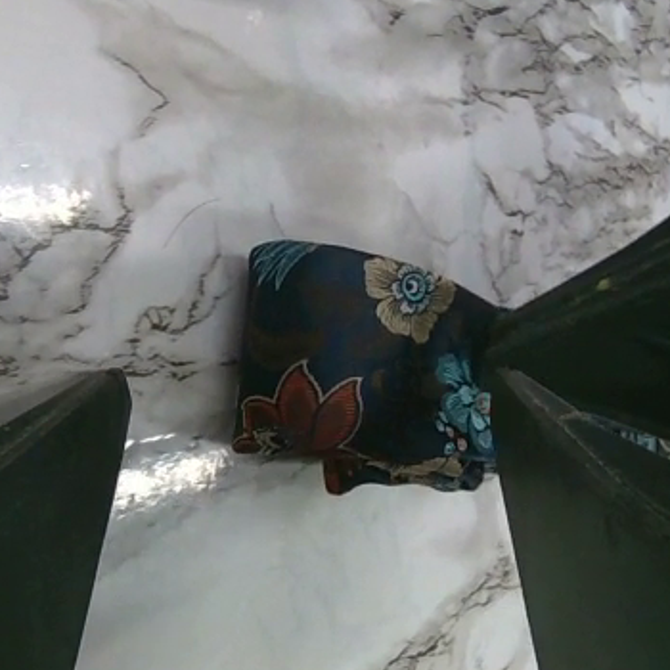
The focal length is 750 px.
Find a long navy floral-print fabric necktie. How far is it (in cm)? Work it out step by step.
Pixel: (362, 343)
Opposite edges: (243, 361), (475, 380)
Span in the image = sqrt((475 - 243)^2 + (380 - 361)^2) = 233 px
Actual span: about 5.3 cm
Distance = focal length * actual span / span in the image = 750 * 5.3 / 233 = 17.1 cm
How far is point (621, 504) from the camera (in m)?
0.082
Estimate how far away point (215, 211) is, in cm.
17.2
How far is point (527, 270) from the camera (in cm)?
26.1
